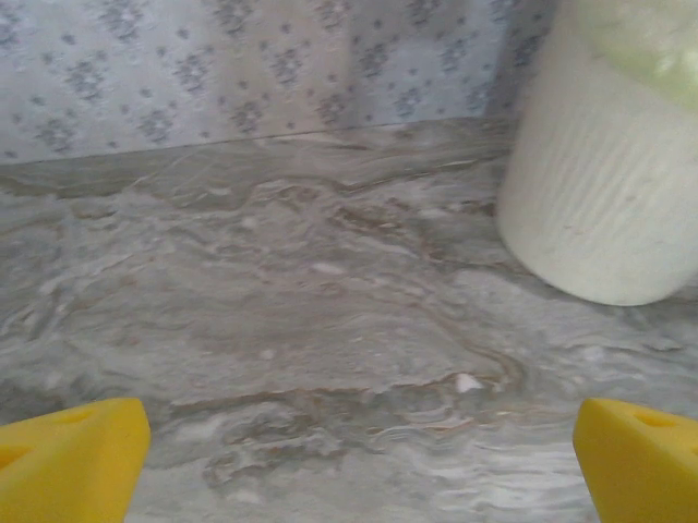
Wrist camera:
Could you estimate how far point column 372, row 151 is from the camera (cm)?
approximately 60 centimetres
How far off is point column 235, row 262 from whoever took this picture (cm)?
approximately 45 centimetres
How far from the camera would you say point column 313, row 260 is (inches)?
approximately 18 inches
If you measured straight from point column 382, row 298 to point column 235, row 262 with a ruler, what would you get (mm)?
approximately 159 millimetres
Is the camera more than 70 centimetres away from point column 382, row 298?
no
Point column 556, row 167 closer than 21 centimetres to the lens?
no
